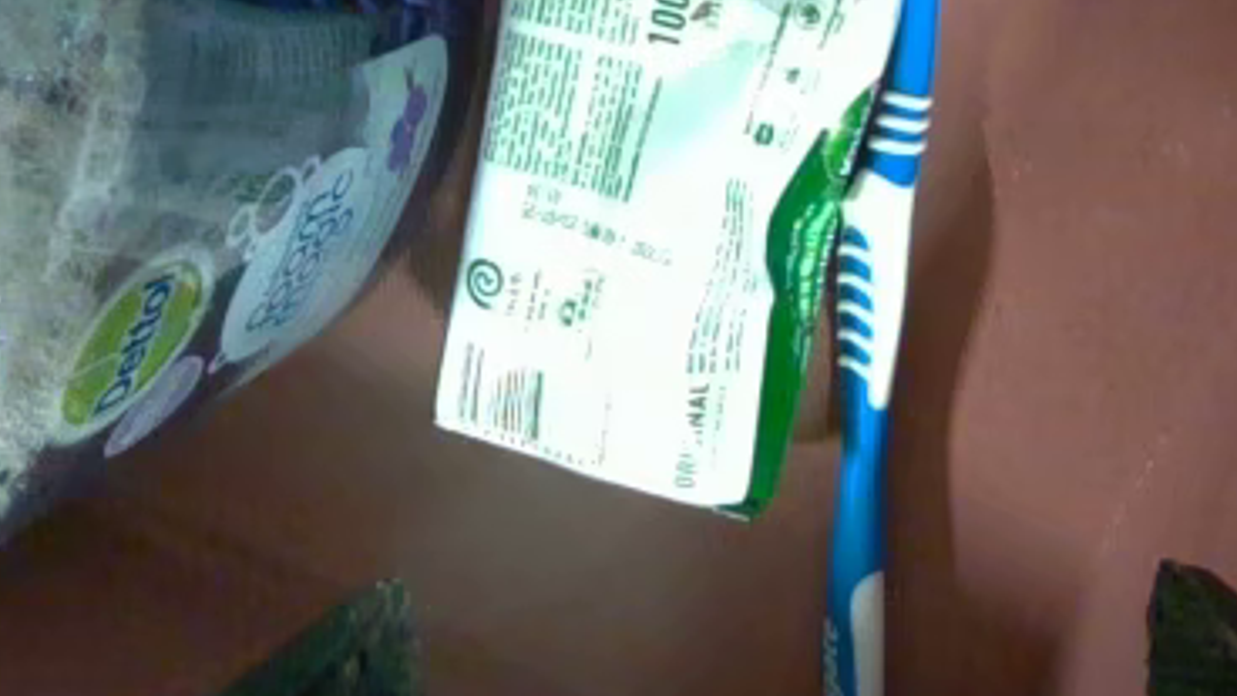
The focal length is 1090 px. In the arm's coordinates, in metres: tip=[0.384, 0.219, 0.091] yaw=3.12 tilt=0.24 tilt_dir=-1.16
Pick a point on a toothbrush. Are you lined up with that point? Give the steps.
Toothbrush: at (882, 193)
Where the gripper would land: (796, 364)
Gap right in the picture ≈ 0.012 m
Gap up in the picture ≈ 0.026 m
Picture right, in the arm's axes = (cos(yaw), sin(yaw)) = (cos(3.12), sin(3.12)) = (-1.000, 0.022)
Picture up, in the arm's axes = (-sin(yaw), cos(yaw)) = (-0.022, -1.000)
Move = gap right × picture right + gap up × picture up = 0.012 × (-1.000, 0.022) + 0.026 × (-0.022, -1.000) = (-0.013, -0.026) m
Goal = tip + move = (0.384, 0.219) + (-0.013, -0.026) = (0.371, 0.193) m
Length of the move = √((-0.013)² + (-0.026)²) = 0.029 m
Lined up (within 0.02 m)? 0.029 ≥ 0.02, so no
